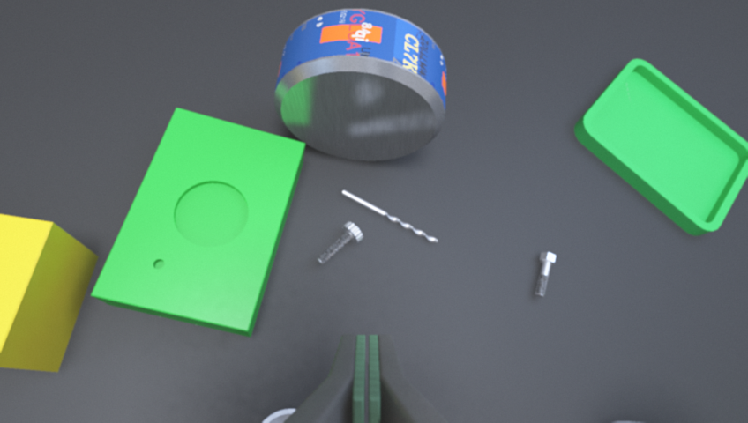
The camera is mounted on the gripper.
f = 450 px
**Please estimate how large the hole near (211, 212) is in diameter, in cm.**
3 cm

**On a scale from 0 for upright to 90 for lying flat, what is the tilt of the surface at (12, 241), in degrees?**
90°

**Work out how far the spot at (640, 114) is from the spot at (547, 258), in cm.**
15 cm

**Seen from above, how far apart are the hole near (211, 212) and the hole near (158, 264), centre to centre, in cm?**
3 cm

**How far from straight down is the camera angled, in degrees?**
24°

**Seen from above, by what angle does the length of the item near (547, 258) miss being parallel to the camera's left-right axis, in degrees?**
69°

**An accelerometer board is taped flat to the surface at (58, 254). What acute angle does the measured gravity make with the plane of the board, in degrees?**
0°

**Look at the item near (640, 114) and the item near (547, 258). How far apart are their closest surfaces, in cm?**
8 cm

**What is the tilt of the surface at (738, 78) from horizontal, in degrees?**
0°

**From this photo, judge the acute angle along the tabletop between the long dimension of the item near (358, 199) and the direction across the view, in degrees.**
26°

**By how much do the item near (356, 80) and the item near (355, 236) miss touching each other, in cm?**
4 cm

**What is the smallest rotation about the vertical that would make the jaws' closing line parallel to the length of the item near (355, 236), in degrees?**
45°

